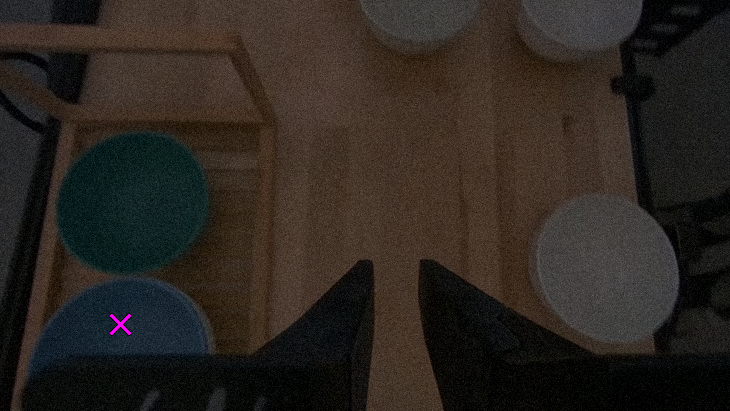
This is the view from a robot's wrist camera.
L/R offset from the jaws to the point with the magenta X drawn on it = Left: 26.3 cm
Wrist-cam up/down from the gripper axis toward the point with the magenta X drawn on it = Down
